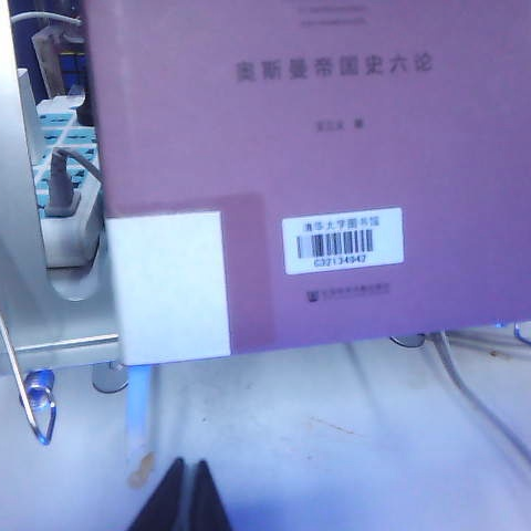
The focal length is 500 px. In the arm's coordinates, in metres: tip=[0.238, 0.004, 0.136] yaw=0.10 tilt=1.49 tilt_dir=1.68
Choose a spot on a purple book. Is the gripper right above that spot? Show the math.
Purple book: at (319, 165)
Where the gripper would land: below the image
Error right in the image: about 0.034 m
Error up in the image: about 0.090 m
Image right, in the arm's axes = (cos(yaw), sin(yaw)) = (cos(0.10), sin(0.10)) = (0.995, 0.100)
Image up, in the arm's axes = (-sin(yaw), cos(yaw)) = (-0.100, 0.995)
Move = error right * image right + error up * image up = 0.034 * (0.995, 0.100) + 0.090 * (-0.100, 0.995) = (0.025, 0.093) m
Goal = tip + move = (0.238, 0.004) + (0.025, 0.093) = (0.263, 0.097) m
Length of the move = sqrt(0.025^2 + 0.093^2) = 0.096 m
Lined up (within 0.02 m)? 0.096 >= 0.02, so no
